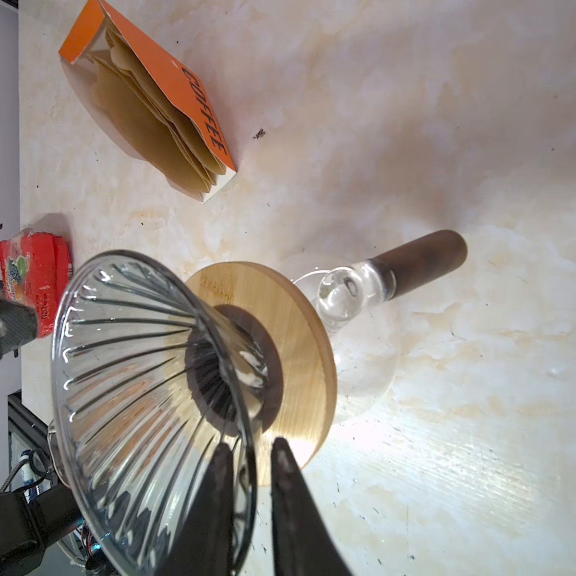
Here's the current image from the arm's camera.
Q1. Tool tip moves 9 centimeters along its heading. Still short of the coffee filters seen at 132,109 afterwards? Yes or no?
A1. yes

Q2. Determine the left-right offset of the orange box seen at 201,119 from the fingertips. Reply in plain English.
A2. 3.9 centimeters left.

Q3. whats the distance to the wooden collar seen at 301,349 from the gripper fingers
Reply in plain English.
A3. roughly 5.1 centimeters

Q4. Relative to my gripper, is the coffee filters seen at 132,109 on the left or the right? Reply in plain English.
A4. left

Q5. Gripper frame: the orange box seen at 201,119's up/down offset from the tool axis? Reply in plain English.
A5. Move 7.3 centimeters up.

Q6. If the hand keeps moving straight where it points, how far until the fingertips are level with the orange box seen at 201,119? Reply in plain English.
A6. That'd be 24.6 centimeters.

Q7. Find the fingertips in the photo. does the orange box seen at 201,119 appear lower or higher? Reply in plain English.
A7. The orange box seen at 201,119 is higher in the photo.

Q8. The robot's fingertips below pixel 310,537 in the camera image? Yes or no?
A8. No.

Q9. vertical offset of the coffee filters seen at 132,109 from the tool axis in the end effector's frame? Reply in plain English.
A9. It's 8.1 centimeters up.

